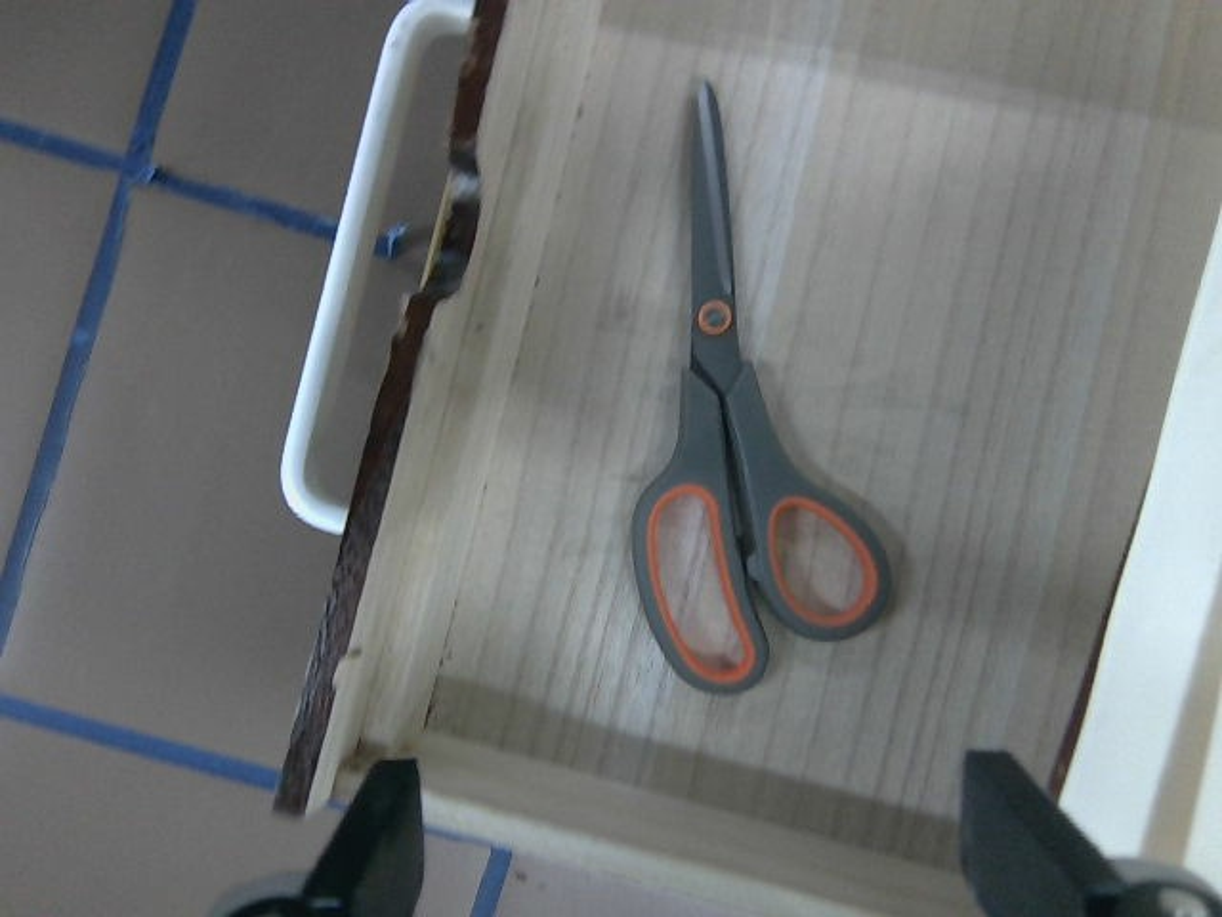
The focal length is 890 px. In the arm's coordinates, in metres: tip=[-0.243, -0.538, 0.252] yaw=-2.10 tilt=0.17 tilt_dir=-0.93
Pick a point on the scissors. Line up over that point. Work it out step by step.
Scissors: at (732, 467)
Spot straight below the gripper: (631, 654)
Error right in the image ≈ 0.033 m
Error up in the image ≈ 0.060 m
Image right, in the arm's axes = (cos(yaw), sin(yaw)) = (cos(-2.10), sin(-2.10)) = (-0.505, -0.863)
Image up, in the arm's axes = (-sin(yaw), cos(yaw)) = (0.863, -0.505)
Move = error right × image right + error up × image up = 0.033 × (-0.505, -0.863) + 0.060 × (0.863, -0.505) = (0.035, -0.059) m
Goal = tip + move = (-0.243, -0.538) + (0.035, -0.059) = (-0.208, -0.597) m
Distance to move = √(0.035² + (-0.059)²) = 0.069 m
Lined up already (within 0.02 m)? 0.069 ≥ 0.02, so no
